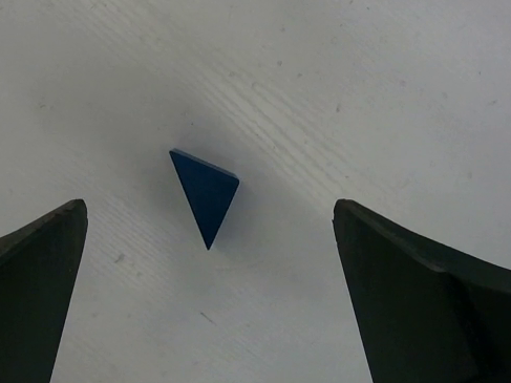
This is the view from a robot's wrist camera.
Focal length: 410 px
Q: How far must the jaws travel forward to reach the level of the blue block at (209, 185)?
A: 4.2 cm
